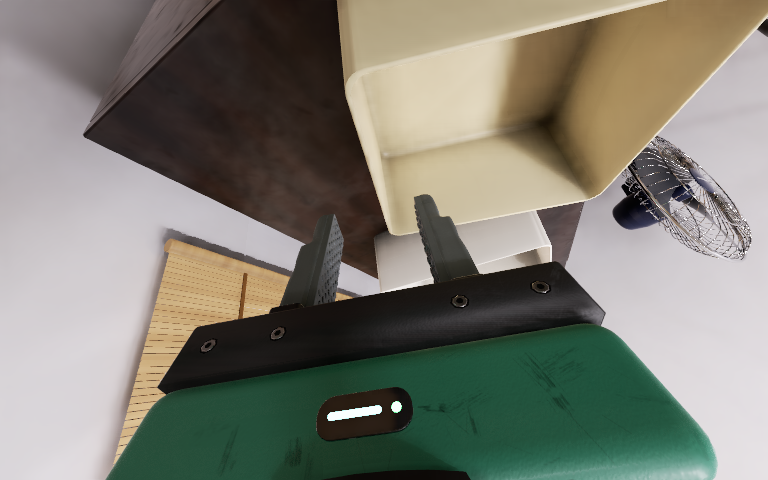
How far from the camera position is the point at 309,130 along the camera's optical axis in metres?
0.279

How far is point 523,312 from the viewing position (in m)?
0.064

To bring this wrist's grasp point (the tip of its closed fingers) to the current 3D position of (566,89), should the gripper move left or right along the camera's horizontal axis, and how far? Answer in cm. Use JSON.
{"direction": "right", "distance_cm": 18.3}

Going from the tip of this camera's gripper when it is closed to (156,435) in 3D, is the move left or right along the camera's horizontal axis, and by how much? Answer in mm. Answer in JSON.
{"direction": "left", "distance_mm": 44}

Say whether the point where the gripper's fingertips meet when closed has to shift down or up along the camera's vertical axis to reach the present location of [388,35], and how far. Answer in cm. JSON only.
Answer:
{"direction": "up", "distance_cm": 8.7}

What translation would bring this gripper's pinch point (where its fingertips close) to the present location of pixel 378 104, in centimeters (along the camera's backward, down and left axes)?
(-9.5, -11.7, 0.1)

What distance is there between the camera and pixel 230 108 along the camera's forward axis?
0.813 ft

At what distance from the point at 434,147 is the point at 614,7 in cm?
20.2

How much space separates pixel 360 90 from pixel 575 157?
0.732 feet

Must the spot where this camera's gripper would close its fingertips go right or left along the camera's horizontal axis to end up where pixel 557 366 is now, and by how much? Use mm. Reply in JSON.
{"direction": "right", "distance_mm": 38}

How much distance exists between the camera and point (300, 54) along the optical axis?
21.5 cm

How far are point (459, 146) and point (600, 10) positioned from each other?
0.194 metres

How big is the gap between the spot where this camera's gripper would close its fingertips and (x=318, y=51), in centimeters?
15.4

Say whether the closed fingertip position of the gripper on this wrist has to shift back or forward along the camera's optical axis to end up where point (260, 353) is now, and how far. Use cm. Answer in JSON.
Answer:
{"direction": "back", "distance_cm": 9.4}

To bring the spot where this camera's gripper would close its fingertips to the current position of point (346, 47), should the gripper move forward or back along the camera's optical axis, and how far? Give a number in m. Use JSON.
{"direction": "back", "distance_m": 0.026}

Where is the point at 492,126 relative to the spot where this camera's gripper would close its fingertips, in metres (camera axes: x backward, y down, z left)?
(-0.136, -0.113, -0.125)

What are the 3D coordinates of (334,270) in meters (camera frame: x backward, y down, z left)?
(-0.134, 0.015, 0.025)

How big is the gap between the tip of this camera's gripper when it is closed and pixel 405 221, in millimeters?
116

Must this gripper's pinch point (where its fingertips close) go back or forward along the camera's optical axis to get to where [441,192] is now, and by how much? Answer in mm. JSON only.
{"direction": "forward", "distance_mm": 121}

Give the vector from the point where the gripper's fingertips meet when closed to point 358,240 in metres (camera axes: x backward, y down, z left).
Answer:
(-0.345, 0.014, 0.044)
